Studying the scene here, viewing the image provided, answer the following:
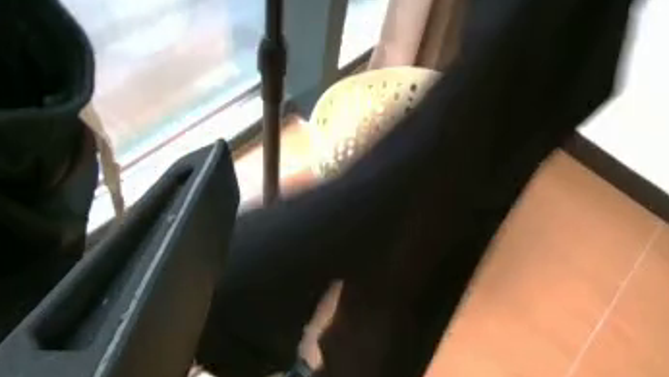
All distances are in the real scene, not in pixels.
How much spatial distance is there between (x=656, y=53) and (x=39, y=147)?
1394 mm

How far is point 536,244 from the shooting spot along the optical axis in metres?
1.56

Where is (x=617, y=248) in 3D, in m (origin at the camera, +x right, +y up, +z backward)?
(0.746, -0.158, -1.570)

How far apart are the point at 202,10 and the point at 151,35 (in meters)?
0.12

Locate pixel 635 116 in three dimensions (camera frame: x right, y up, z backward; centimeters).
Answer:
(76.8, 18.5, -151.3)

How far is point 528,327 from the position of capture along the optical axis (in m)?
1.43

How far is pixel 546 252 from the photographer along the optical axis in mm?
1555

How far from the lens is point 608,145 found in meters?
1.63

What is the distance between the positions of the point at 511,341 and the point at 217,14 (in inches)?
39.15

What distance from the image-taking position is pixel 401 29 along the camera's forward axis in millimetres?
1499

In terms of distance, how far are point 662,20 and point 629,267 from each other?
2.061 feet

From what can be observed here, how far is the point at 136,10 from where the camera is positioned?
1300 mm

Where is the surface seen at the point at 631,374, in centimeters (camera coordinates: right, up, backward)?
(68.2, -43.0, -136.4)

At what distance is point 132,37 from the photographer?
4.389 ft

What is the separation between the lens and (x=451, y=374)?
1346 mm

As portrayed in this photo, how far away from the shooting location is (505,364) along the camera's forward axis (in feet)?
4.48
